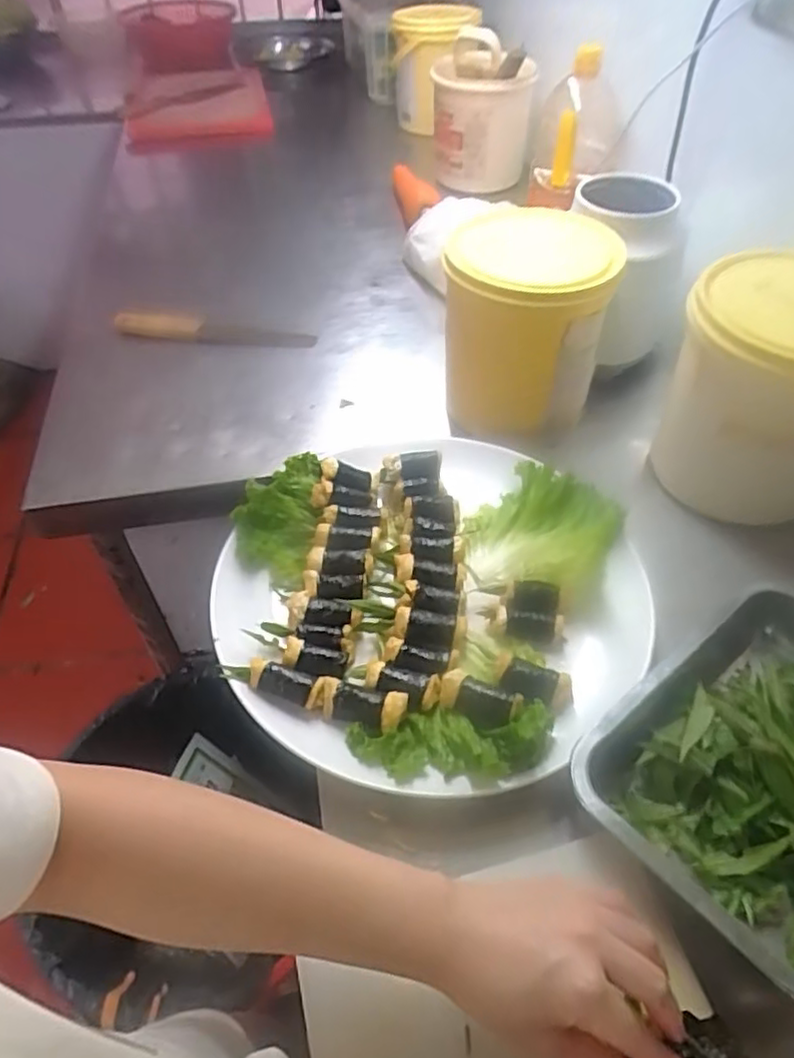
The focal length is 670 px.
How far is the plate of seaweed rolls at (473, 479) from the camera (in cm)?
54.7
